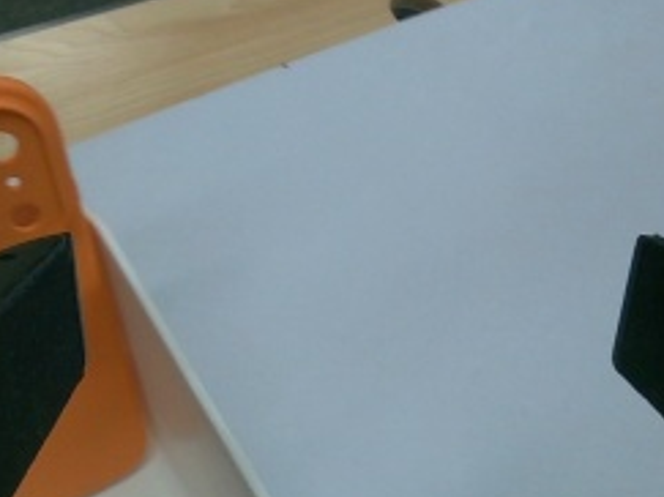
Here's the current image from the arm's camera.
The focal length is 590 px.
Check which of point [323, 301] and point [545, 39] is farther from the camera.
Looks like point [545, 39].
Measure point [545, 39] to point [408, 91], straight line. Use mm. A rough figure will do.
About 139 mm, straight-line.
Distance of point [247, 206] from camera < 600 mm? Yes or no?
Yes
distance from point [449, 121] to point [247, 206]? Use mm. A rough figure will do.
Looks like 150 mm.
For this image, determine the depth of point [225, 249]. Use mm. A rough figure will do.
About 293 mm.
